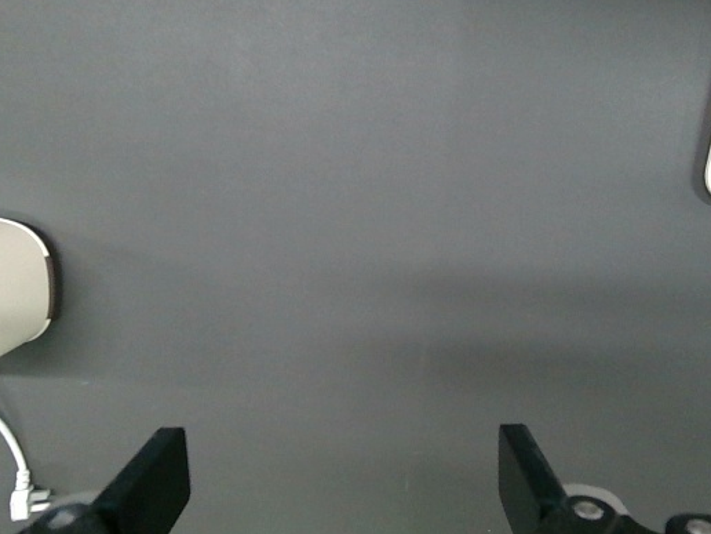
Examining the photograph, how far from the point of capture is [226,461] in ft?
2.079

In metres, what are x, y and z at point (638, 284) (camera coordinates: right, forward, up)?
(0.305, 0.560, -0.019)

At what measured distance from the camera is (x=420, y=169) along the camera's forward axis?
1.773 feet

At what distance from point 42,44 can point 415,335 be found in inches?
18.78

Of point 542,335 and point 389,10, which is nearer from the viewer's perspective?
point 389,10

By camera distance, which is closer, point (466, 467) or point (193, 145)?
point (193, 145)

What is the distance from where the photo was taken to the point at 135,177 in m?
0.556

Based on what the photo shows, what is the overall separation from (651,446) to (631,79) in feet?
1.348

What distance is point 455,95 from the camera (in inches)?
20.53

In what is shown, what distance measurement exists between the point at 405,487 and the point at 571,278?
0.310 metres

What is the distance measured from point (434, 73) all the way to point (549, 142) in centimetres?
13.4

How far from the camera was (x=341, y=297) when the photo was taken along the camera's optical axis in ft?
1.896

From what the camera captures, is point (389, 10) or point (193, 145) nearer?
point (389, 10)

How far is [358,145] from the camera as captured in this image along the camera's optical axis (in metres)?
0.538

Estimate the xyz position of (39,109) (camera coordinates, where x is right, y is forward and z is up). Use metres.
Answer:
(-0.317, 0.544, 0.158)

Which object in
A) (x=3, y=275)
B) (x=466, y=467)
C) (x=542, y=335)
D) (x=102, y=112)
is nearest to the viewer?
(x=3, y=275)

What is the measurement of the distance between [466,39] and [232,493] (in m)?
0.568

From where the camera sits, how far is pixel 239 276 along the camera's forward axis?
0.577 m

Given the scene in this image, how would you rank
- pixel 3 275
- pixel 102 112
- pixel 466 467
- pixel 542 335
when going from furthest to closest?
pixel 466 467, pixel 542 335, pixel 102 112, pixel 3 275

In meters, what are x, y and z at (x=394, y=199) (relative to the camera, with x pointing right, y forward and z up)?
(0.041, 0.549, 0.070)

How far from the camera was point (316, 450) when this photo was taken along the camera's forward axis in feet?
2.050

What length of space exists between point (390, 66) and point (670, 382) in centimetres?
46.2

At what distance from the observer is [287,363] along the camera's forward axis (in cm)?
60.0
